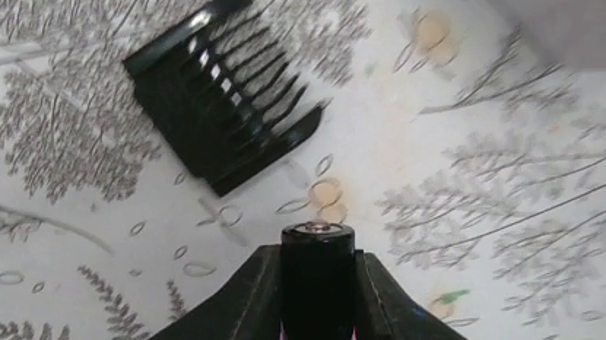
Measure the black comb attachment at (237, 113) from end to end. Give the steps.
True size ~ 4.9 cm
Endpoints: (177, 24), (271, 163)
Apparent size = sqrt((271 - 177)**2 + (163 - 24)**2) = 168 px
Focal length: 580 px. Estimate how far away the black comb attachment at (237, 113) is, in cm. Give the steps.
Distance = focal length * true size / apparent size = 580 * 4.9 / 168 = 16.9 cm
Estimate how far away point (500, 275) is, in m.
0.199
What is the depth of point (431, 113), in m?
0.184
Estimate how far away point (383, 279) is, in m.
0.119
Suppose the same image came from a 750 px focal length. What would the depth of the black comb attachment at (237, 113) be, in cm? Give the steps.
Distance = focal length * true size / apparent size = 750 * 4.9 / 168 = 21.9 cm
